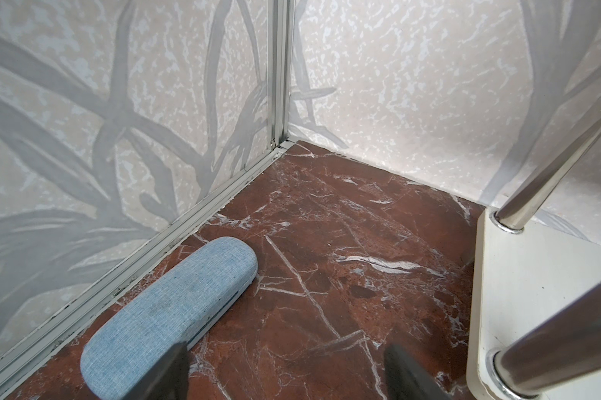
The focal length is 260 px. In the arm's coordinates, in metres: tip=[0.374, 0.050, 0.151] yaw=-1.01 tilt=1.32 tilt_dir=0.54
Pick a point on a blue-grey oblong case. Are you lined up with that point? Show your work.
Blue-grey oblong case: pixel (169, 314)
Going straight down, the gripper lands: below the image
Offset right in the image: about -0.089 m
Offset up in the image: about 0.071 m
Image right, in the arm's axes = (cos(yaw), sin(yaw)) = (cos(-1.01), sin(-1.01)) = (0.532, -0.847)
Image up, in the arm's axes = (-sin(yaw), cos(yaw)) = (0.847, 0.532)
Move = offset right * image right + offset up * image up = -0.089 * (0.532, -0.847) + 0.071 * (0.847, 0.532) = (0.013, 0.113) m
New position = tip + move = (0.374, 0.050) + (0.013, 0.113) = (0.387, 0.163) m
Length of the move = sqrt(0.013^2 + 0.113^2) = 0.114 m
Lined up (within 0.02 m)? 0.114 >= 0.02, so no
